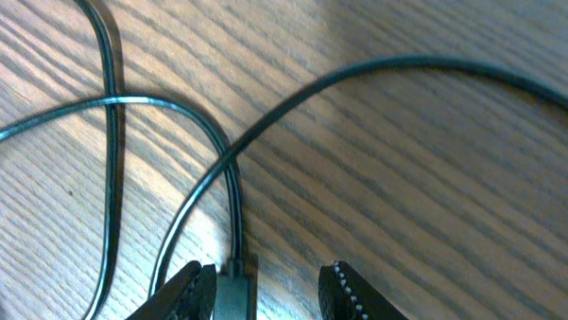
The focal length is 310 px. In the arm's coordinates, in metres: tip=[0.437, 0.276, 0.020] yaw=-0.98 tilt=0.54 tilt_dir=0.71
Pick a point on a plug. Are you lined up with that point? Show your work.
Plug: pixel (234, 302)
Where the gripper would land: (270, 260)
Gap right in the image: about -0.012 m
Gap up in the image: about -0.015 m
Image right, in the arm's axes = (cos(yaw), sin(yaw)) = (cos(-0.98), sin(-0.98)) = (0.557, -0.830)
Image up, in the arm's axes = (-sin(yaw), cos(yaw)) = (0.830, 0.557)
Move = gap right * image right + gap up * image up = -0.012 * (0.557, -0.830) + (-0.015) * (0.830, 0.557) = (-0.019, 0.002) m
New position = tip + move = (0.437, 0.276) + (-0.019, 0.002) = (0.418, 0.278) m
Distance to move = sqrt((-0.019)^2 + 0.002^2) = 0.019 m
Lined up (within 0.02 m)? 0.019 < 0.02, so yes
